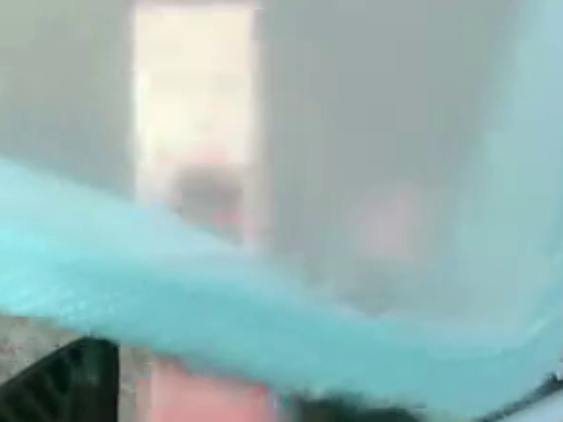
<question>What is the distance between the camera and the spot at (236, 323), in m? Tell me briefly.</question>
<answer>Seen from the camera, the spot at (236, 323) lies at a depth of 0.120 m.</answer>
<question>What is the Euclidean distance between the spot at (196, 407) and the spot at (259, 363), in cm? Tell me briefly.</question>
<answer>Between the spot at (196, 407) and the spot at (259, 363), the distance is 1.1 cm.</answer>
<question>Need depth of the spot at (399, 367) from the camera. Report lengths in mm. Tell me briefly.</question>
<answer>The spot at (399, 367) is at a depth of 120 mm.</answer>
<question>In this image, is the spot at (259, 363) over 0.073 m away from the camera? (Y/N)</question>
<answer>Y</answer>
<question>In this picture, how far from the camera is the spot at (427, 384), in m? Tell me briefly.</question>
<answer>The camera is separated from the spot at (427, 384) by 0.123 m.</answer>
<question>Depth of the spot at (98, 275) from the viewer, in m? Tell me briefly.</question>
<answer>In camera coordinates, the spot at (98, 275) has a depth of 0.116 m.</answer>
